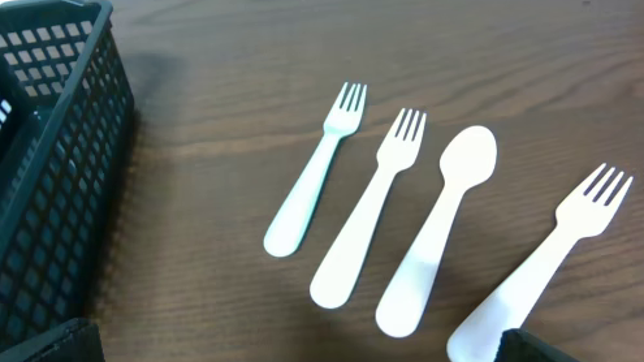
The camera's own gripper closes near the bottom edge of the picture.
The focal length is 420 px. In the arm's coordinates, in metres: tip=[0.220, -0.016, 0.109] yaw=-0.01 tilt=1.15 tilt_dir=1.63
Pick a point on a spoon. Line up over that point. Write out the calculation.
Spoon: pixel (469, 158)
Where the gripper would land: below the picture
Error right in the picture ≈ 0.098 m
Error up in the picture ≈ 0.174 m
Picture right, in the arm's axes = (cos(yaw), sin(yaw)) = (cos(-0.01), sin(-0.01)) = (1.000, -0.010)
Picture up, in the arm's axes = (-sin(yaw), cos(yaw)) = (0.010, 1.000)
Move = error right * picture right + error up * picture up = 0.098 * (1.000, -0.010) + 0.174 * (0.010, 1.000) = (0.100, 0.173) m
New position = tip + move = (0.220, -0.016) + (0.100, 0.173) = (0.320, 0.157) m
Length of the move = sqrt(0.100^2 + 0.173^2) = 0.200 m
Lined up already (within 0.02 m)? 0.200 >= 0.02, so no
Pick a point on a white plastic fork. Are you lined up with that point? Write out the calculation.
White plastic fork: pixel (587, 211)
Where the gripper would land: below the picture
Error right in the picture ≈ 0.156 m
Error up in the picture ≈ 0.126 m
Picture right, in the arm's axes = (cos(yaw), sin(yaw)) = (cos(-0.01), sin(-0.01)) = (1.000, -0.010)
Picture up, in the arm's axes = (-sin(yaw), cos(yaw)) = (0.010, 1.000)
Move = error right * picture right + error up * picture up = 0.156 * (1.000, -0.010) + 0.126 * (0.010, 1.000) = (0.157, 0.124) m
New position = tip + move = (0.220, -0.016) + (0.157, 0.124) = (0.377, 0.108) m
Length of the move = sqrt(0.157^2 + 0.124^2) = 0.200 m
Lined up (within 0.02 m)? 0.200 >= 0.02, so no
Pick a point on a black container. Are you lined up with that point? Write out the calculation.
Black container: pixel (8, 111)
Where the gripper would land: below the picture
Error right in the picture ≈ -0.261 m
Error up in the picture ≈ 0.251 m
Picture right, in the arm's axes = (cos(yaw), sin(yaw)) = (cos(-0.01), sin(-0.01)) = (1.000, -0.010)
Picture up, in the arm's axes = (-sin(yaw), cos(yaw)) = (0.010, 1.000)
Move = error right * picture right + error up * picture up = -0.261 * (1.000, -0.010) + 0.251 * (0.010, 1.000) = (-0.258, 0.254) m
New position = tip + move = (0.220, -0.016) + (-0.258, 0.254) = (-0.038, 0.238) m
Length of the move = sqrt((-0.258)^2 + 0.254^2) = 0.362 m
Lined up (within 0.02 m)? 0.362 >= 0.02, so no
